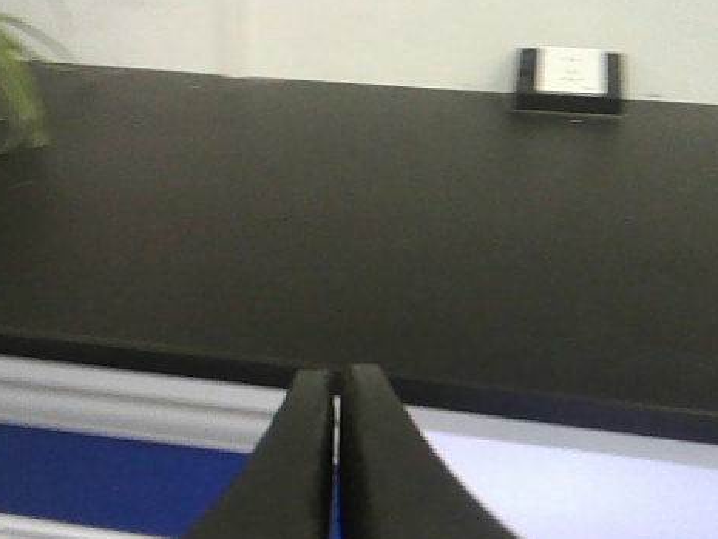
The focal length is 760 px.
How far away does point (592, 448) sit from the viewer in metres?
0.516

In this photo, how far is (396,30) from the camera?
112.5cm

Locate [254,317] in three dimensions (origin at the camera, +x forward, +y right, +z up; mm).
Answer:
(572, -79, -36)

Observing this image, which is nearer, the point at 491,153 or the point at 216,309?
the point at 216,309

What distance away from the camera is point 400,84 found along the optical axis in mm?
1162

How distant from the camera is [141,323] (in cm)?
56.2

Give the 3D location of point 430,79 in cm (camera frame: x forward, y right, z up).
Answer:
(115.1, 10.9, 29.1)

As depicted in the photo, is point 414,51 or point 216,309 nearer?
point 216,309

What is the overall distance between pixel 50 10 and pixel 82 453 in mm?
842

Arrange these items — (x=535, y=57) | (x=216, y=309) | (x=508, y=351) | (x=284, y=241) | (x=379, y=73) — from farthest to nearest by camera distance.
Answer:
(x=379, y=73), (x=535, y=57), (x=284, y=241), (x=216, y=309), (x=508, y=351)

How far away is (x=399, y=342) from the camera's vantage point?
546 millimetres

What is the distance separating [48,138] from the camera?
0.907 metres

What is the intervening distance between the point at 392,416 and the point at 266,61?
3.748 ft

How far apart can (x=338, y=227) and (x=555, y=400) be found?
0.283 metres

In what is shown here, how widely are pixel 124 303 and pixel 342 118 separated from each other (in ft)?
1.645

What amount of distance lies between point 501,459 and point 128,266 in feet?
1.097

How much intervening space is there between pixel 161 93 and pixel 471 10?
1.536 ft

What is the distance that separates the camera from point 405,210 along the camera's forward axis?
0.744 metres

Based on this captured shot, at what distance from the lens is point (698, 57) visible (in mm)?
1080

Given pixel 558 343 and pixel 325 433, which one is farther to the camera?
pixel 558 343

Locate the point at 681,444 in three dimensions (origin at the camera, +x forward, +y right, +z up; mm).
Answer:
(501, 205, -111)

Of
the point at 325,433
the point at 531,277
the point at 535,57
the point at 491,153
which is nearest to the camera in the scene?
the point at 325,433

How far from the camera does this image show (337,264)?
2.117ft
